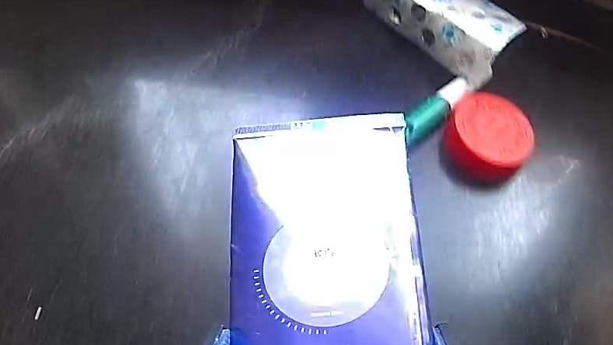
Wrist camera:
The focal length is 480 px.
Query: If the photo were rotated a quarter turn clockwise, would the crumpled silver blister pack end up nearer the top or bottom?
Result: bottom
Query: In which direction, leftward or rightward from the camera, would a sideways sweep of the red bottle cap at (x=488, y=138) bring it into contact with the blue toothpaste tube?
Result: leftward
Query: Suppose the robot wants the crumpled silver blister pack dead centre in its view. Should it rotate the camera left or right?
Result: right
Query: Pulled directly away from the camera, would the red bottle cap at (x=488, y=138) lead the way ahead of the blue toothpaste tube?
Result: yes
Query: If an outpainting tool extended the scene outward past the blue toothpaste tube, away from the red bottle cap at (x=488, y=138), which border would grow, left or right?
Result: left
